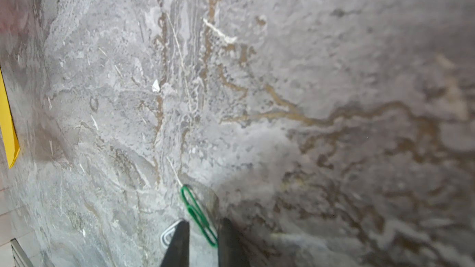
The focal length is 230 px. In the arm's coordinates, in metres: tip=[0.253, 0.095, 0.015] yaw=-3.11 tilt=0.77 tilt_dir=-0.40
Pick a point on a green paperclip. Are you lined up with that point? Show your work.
Green paperclip: at (199, 214)
Where the gripper would land if it went straight down: (218, 224)
Gap right in the image ≈ -0.011 m
Gap up in the image ≈ 0.000 m
Image right, in the arm's axes = (cos(yaw), sin(yaw)) = (cos(-3.11), sin(-3.11)) = (-1.000, -0.032)
Image up, in the arm's axes = (-sin(yaw), cos(yaw)) = (0.032, -1.000)
Move = gap right × image right + gap up × image up = -0.011 × (-1.000, -0.032) + 0.000 × (0.032, -1.000) = (0.011, 0.000) m
Target = tip + move = (0.253, 0.095) + (0.011, 0.000) = (0.264, 0.095) m
Length of the move = √(0.011² + 0.000²) = 0.011 m
Lined up (within 0.02 m)? 0.011 < 0.02, so yes
